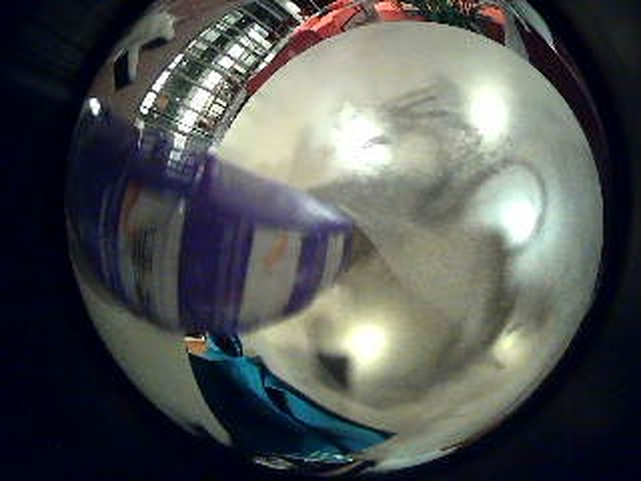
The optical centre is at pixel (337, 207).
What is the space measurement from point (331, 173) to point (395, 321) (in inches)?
4.13

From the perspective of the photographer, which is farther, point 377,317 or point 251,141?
point 251,141

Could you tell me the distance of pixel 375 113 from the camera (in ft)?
0.340

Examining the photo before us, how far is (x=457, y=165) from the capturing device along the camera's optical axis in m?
0.067

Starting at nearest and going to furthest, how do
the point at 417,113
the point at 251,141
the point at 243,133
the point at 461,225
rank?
1. the point at 461,225
2. the point at 417,113
3. the point at 251,141
4. the point at 243,133

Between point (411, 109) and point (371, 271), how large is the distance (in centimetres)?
10.9

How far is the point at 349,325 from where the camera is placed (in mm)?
76

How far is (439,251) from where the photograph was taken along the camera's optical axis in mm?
63

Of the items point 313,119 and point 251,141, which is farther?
point 251,141

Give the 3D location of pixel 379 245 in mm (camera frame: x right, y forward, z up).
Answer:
(22, 81, -26)

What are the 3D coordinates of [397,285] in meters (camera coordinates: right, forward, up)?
(0.030, 0.070, -0.045)

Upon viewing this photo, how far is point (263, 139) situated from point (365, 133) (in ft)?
0.573

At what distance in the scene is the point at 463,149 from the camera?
0.066 meters

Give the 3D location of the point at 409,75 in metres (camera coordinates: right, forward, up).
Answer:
(0.058, 0.095, 0.104)

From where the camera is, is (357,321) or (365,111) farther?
(365,111)

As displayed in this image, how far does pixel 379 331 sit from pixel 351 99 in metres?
0.177

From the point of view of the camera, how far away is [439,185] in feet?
0.232

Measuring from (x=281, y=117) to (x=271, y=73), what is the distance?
676 mm

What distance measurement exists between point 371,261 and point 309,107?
17.1 centimetres

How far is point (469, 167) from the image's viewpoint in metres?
0.063

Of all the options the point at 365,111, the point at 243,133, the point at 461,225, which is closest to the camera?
the point at 461,225

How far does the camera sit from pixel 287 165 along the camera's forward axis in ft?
0.483

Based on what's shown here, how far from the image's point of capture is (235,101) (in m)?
3.350
